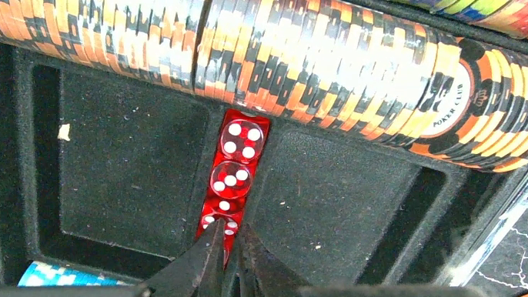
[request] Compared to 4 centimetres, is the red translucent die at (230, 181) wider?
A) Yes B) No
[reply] B) No
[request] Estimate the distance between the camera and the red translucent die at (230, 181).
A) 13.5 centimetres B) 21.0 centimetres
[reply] A) 13.5 centimetres
